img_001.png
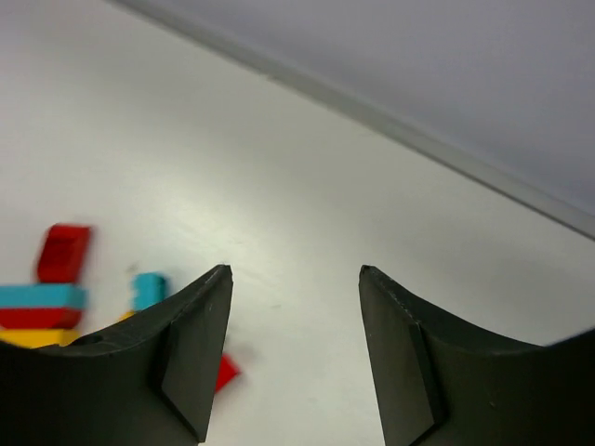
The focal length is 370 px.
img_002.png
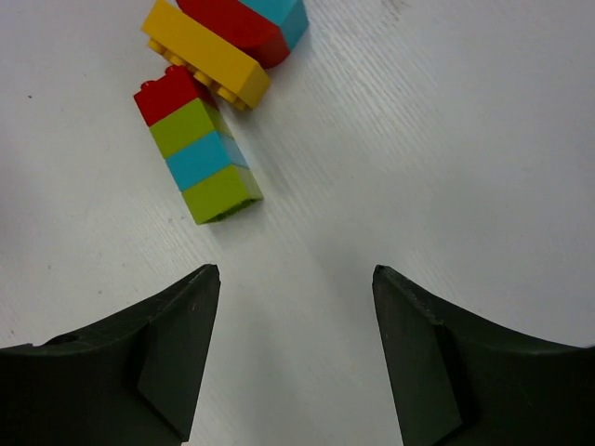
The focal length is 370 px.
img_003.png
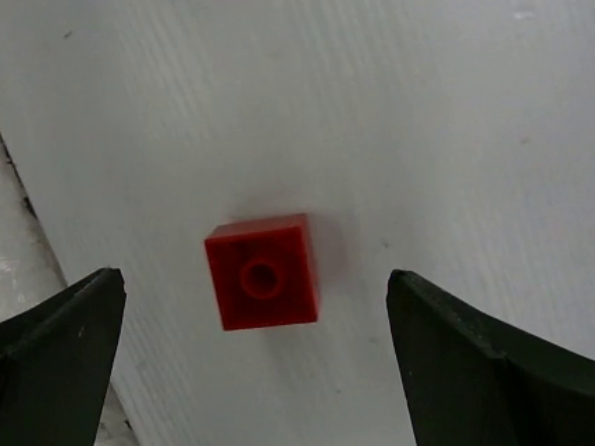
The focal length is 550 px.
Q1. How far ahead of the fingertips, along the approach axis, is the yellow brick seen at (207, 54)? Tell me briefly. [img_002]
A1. 9.9 centimetres along the approach axis.

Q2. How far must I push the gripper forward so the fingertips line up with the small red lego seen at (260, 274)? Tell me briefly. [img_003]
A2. The small red lego seen at (260, 274): 1.7 centimetres.

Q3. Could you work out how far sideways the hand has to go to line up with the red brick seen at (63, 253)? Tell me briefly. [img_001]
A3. Something like 21.2 centimetres left.

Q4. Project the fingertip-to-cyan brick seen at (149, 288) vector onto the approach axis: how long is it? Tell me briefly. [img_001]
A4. Approx. 7.9 centimetres.

